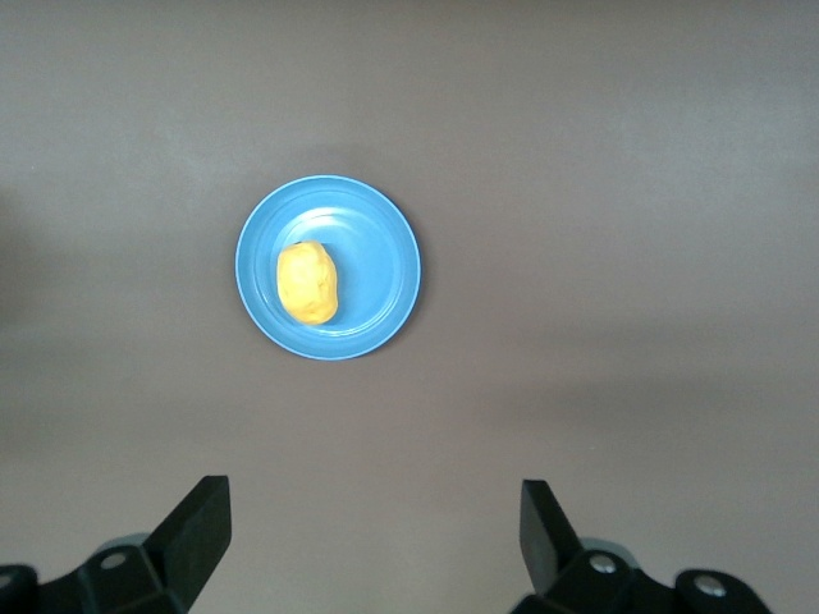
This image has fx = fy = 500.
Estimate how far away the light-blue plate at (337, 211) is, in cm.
53.2
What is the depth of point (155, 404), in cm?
58.4
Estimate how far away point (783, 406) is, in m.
0.566
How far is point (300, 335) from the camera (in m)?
0.555
